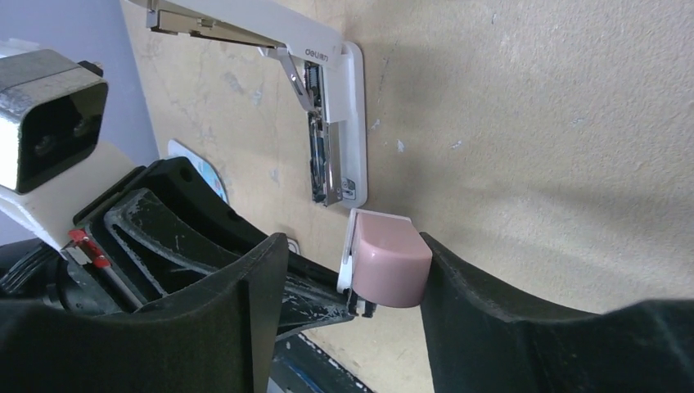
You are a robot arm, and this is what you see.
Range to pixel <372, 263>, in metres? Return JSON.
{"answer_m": 0.11}
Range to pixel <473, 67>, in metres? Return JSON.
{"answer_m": 0.16}
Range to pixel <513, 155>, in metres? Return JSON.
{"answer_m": 0.16}
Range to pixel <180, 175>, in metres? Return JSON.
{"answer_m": 0.18}
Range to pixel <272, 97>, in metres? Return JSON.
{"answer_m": 0.29}
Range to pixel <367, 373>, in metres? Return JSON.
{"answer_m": 0.32}
